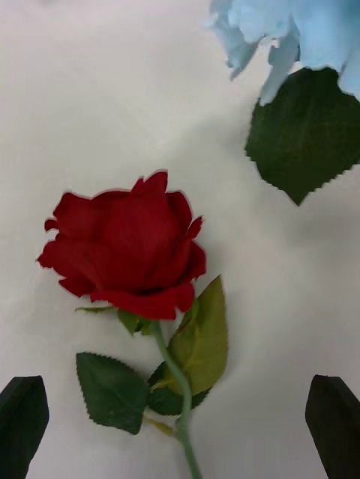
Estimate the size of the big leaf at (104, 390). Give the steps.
Real size: about 3.9 cm
Opposite edges: (80, 383), (146, 403)
Size in the image = sqrt((146 - 80)^2 + (403 - 383)^2) = 69 px
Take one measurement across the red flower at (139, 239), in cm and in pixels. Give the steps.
Real size: about 8.9 cm
Opposite edges: (53, 212), (204, 260)
Size in the image = sqrt((204 - 53)^2 + (260 - 212)^2) = 158 px
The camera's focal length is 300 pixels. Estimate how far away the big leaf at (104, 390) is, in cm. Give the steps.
Distance = focal length * real size / size in the image = 300 * 3.9 / 69 = 17.0 cm
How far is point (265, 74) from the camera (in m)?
0.28
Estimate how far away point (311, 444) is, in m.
0.19
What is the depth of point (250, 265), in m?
0.22
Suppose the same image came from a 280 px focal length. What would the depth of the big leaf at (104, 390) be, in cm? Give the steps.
Distance = focal length * real size / size in the image = 280 * 3.9 / 69 = 15.8 cm
